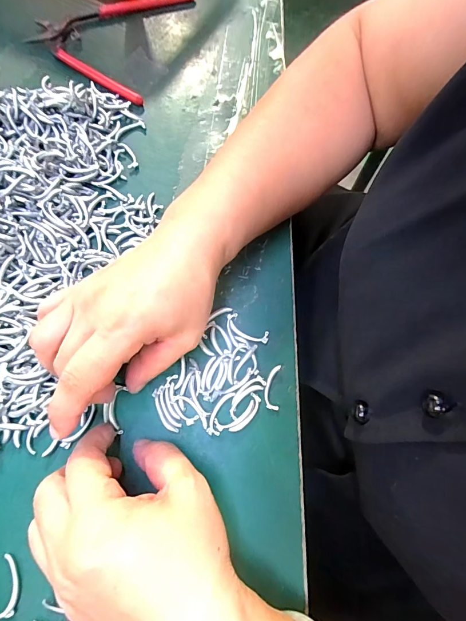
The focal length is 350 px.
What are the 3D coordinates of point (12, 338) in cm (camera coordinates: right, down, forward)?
(-14.9, 1.9, 23.2)

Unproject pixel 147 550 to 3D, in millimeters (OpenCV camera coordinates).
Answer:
(-38, 106, 153)

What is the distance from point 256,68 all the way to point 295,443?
0.339 meters

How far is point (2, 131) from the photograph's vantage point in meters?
0.288

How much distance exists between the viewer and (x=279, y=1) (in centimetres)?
36.3

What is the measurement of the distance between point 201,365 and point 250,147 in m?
0.152

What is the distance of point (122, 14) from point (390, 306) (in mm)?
394

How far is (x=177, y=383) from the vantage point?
238 mm

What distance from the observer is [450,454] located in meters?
0.141

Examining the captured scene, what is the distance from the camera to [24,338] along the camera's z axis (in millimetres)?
234

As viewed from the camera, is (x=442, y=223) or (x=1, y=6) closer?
(x=442, y=223)

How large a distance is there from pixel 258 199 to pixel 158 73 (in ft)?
0.682

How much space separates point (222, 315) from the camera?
9.99 inches

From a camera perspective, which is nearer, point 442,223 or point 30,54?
point 442,223

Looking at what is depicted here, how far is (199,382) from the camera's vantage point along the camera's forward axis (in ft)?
0.778

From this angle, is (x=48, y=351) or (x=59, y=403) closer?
(x=59, y=403)

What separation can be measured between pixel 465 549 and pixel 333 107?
0.833 feet

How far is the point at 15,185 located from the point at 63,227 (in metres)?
0.045

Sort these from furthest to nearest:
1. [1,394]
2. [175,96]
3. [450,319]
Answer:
[175,96]
[1,394]
[450,319]

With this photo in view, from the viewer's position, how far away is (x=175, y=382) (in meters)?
0.237

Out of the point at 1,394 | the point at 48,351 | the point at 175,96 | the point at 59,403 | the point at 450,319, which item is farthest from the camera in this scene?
the point at 175,96

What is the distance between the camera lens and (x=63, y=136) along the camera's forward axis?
0.959 ft

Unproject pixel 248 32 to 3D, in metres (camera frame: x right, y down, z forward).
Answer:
(0.015, -0.281, 0.348)
